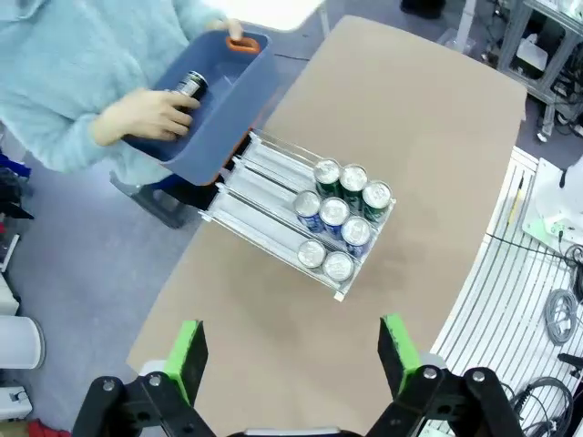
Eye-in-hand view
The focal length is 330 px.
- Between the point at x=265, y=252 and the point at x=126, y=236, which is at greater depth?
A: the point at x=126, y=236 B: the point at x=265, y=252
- A
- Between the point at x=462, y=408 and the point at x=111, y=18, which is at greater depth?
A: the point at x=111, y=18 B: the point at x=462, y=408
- A
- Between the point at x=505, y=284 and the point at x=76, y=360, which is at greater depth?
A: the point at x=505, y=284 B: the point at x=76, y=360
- B
